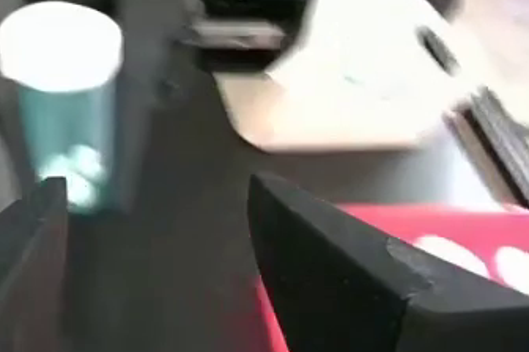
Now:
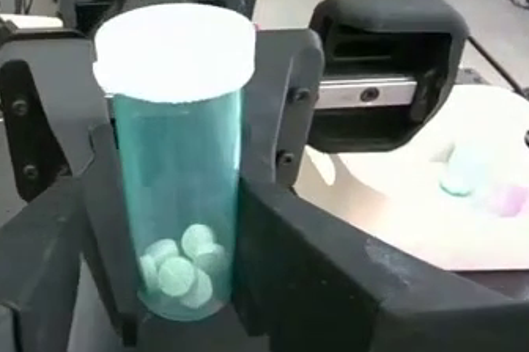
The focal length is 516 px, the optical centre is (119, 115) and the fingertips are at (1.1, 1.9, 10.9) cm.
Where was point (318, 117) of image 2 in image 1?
[210, 45]
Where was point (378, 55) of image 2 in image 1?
out of view
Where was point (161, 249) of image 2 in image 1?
[55, 161]
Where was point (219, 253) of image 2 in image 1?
[103, 172]
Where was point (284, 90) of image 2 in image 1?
[167, 43]
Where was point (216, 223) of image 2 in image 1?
[99, 150]
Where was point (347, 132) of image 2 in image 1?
[231, 58]
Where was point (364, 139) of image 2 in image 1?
[242, 63]
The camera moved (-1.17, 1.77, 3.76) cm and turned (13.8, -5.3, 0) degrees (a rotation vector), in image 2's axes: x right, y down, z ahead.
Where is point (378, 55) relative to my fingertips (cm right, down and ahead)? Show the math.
In image 1: out of view, so can't triangulate
Depth ≈ 16.1 cm
Right of the camera = (x - centre x) × depth / focal length = (378 - 119) × 16.1 / 516 = 8.1 cm
Down from the camera = (y - centre y) × depth / focal length = (55 - 115) × 16.1 / 516 = -1.9 cm
Offset = (right, down, depth) - fingertips = (8.1, -1.9, 16.1) - (1.1, 1.9, 10.9) = (7.0, -3.8, 5.2) cm
Would closing now pinch that exact spot? no
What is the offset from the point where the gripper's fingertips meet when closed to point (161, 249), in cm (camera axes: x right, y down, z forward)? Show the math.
In image 1: (55, 161)
Lens distortion: small
Corrected for the turn = (55, 161) rotated by (-13.8, 5.3, 0) degrees = (101, 291)
Parallax in x = 101 - 161 = -60 px
Pixels from centre = 101 - 119 = -18 px
Depth = (focal length × move right - pixels from centre × move ahead) / parallax = (516 × (-1.17) - (-18) × 3.76) / (-60) = (-603.72 - (-67.68)) / (-60) = -536.04 / (-60) = 8.9 cm
Right of the camera = (x - centre x) × depth / focal length = (161 - 119) × 8.9 / 516 = 0.7 cm
Down from the camera = (y - centre y) × depth / focal length = (249 - 115) × 8.9 / 516 = 2.3 cm
Offset = (right, down, depth) - fingertips = (0.7, 2.3, 8.9) - (1.1, 1.9, 10.9) = (-0.4, 0.4, -2.0) cm
Would closing now pinch that exact spot? yes
